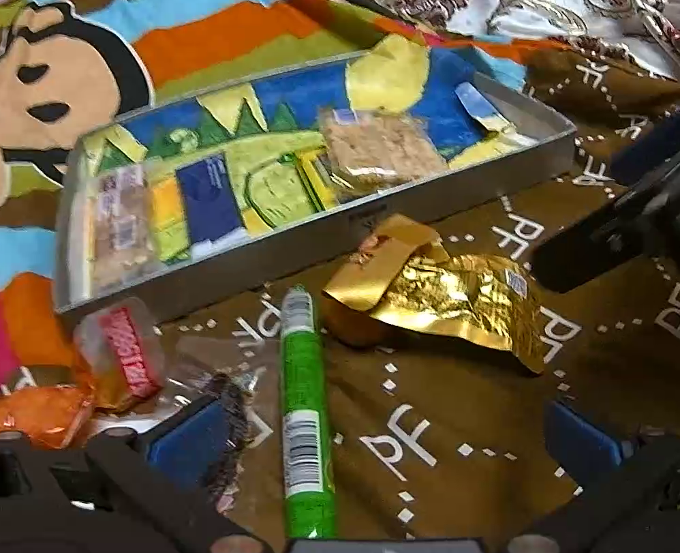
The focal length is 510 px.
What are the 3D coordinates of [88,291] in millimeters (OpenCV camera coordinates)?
(-154, 9, 281)

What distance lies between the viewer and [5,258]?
0.948 feet

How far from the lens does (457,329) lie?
0.208 m

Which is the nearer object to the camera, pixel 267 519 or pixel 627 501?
pixel 627 501

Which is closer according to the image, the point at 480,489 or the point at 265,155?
the point at 480,489

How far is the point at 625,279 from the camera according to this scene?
23.4 cm

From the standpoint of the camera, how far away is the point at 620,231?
123 mm

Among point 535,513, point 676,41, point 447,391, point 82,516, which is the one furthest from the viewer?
point 676,41

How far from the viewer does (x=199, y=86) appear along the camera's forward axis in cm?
49.7

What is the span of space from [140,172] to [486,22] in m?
0.421

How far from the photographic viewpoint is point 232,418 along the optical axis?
0.640 ft

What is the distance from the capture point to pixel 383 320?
0.214 meters

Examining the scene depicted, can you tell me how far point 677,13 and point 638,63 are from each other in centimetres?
7.6

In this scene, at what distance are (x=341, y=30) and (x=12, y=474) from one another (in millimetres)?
592

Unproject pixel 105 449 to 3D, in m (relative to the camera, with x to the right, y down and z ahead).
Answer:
(-0.046, 0.033, 0.086)

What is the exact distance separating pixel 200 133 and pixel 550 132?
0.997ft

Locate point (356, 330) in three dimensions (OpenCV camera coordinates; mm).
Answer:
(7, 24, 226)

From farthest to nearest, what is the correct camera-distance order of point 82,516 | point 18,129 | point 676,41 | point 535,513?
point 18,129
point 676,41
point 535,513
point 82,516

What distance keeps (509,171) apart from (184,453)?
27.2 centimetres

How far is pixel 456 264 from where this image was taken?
23.4cm

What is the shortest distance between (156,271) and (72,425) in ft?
0.378

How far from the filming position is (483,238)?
28.4 centimetres

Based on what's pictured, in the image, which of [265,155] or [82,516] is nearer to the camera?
[82,516]
